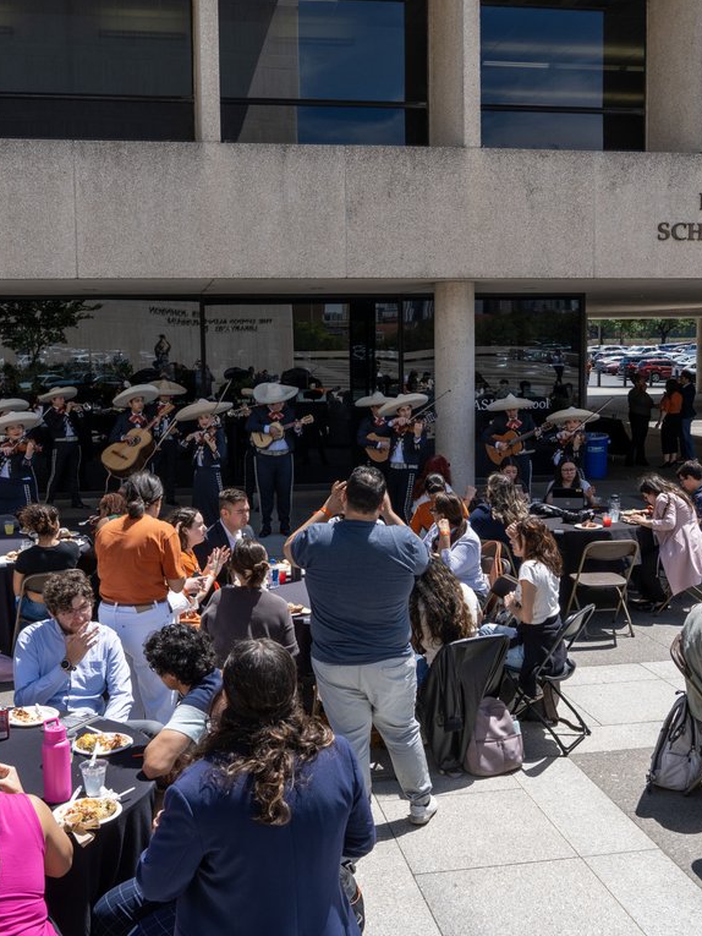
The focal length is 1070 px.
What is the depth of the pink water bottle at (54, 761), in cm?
433.2
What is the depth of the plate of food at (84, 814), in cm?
419.9
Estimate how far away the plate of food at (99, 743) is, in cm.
486.7
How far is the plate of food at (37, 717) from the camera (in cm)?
520.9
